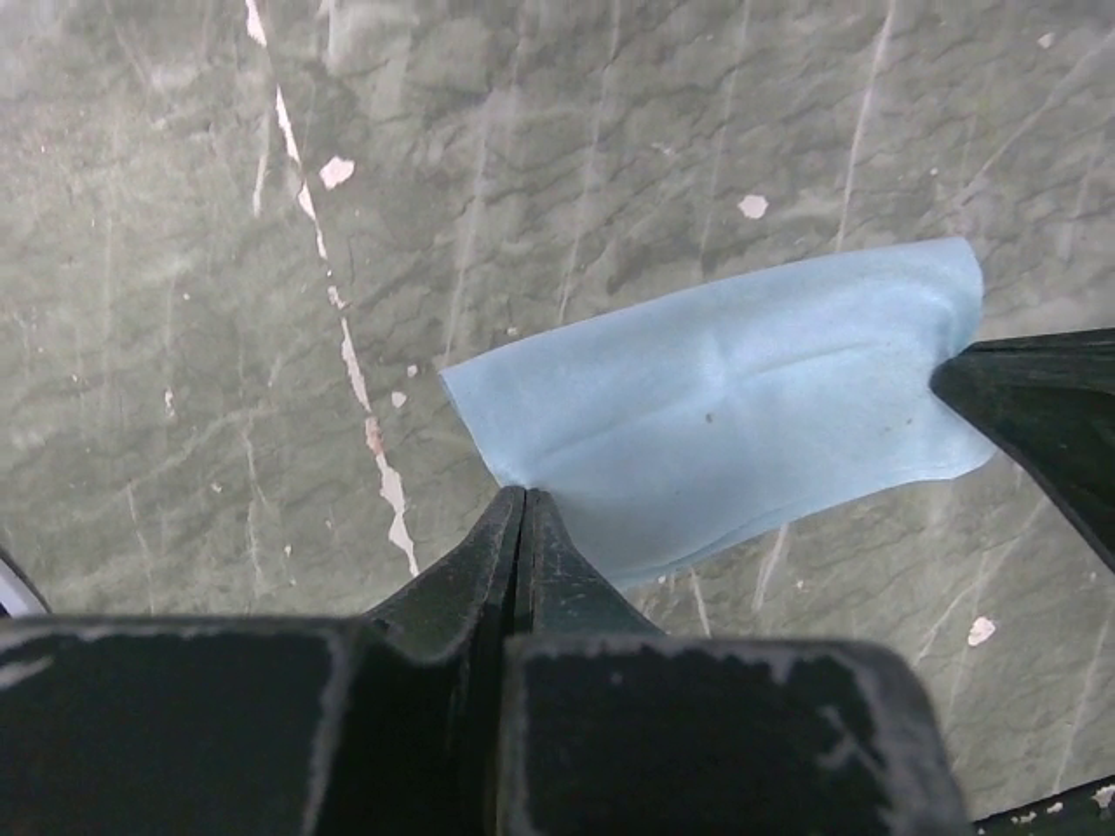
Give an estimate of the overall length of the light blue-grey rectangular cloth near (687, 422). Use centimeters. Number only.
12.3
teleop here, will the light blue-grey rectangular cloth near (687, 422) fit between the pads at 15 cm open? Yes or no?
Yes
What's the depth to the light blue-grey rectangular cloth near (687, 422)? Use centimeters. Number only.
17.2
